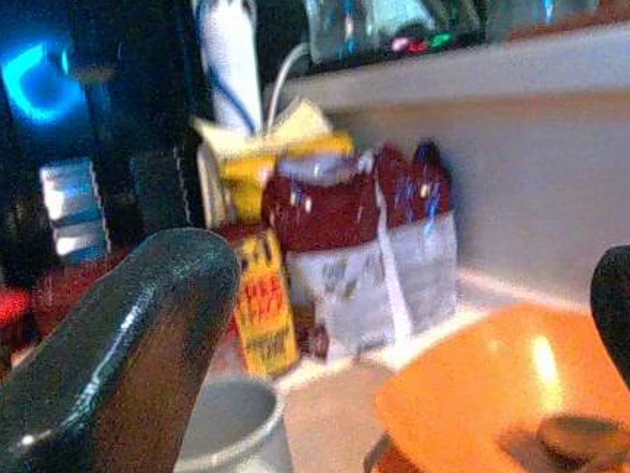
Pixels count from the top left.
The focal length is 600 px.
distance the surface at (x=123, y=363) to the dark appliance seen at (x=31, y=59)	571 mm
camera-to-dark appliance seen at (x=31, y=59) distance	556 mm
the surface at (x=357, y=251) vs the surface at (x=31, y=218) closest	the surface at (x=357, y=251)
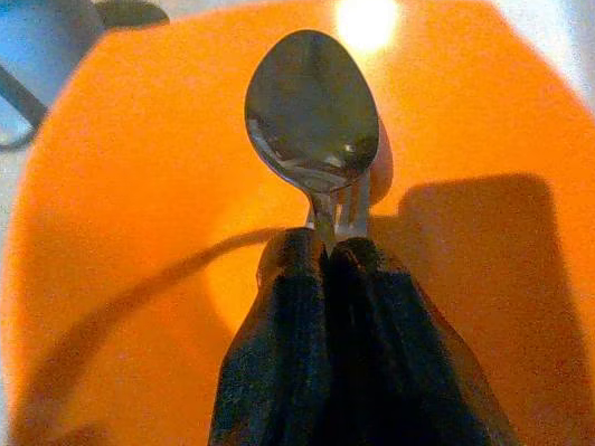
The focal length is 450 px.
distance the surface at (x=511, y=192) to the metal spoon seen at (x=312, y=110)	71 mm
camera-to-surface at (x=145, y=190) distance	160 mm
